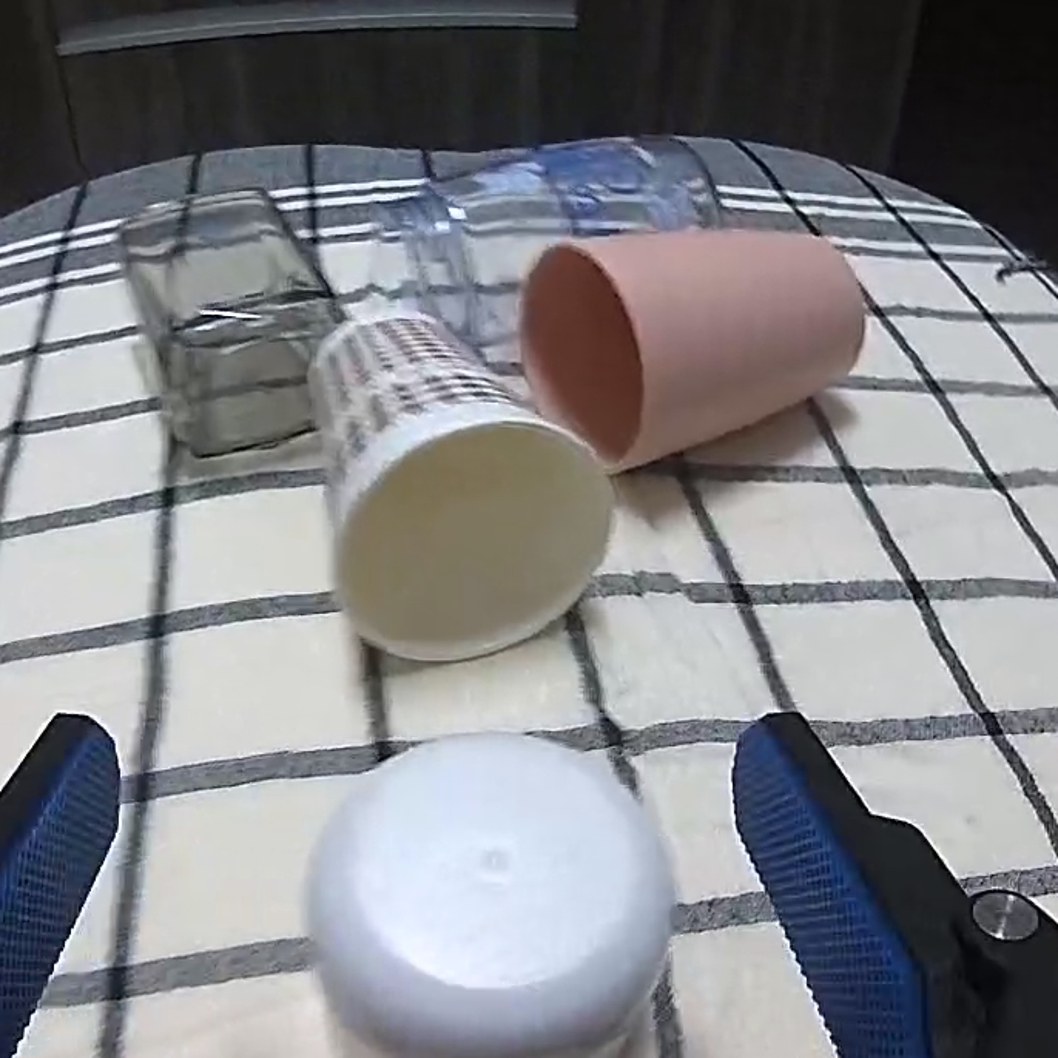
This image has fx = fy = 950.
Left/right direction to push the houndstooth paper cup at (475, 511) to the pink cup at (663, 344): right.
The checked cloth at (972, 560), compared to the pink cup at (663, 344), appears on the right side in the image.
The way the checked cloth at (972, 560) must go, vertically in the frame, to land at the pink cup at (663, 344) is up.
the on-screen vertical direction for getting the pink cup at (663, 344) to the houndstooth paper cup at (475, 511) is down
